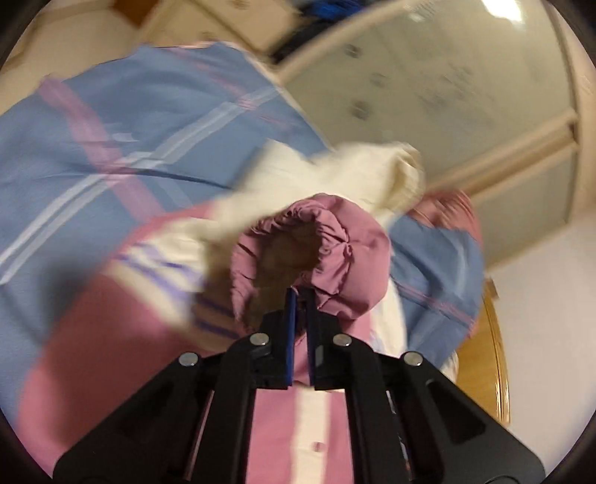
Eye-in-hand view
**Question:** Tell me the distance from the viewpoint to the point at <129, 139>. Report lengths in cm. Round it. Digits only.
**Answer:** 16

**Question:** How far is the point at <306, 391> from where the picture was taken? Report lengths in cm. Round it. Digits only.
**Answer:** 21

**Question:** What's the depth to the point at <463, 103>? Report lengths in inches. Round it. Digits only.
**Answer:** 23

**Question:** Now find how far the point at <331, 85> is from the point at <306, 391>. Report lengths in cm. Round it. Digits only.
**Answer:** 84

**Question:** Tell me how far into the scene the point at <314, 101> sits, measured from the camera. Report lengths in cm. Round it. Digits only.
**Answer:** 72

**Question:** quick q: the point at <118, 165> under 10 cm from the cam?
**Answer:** no

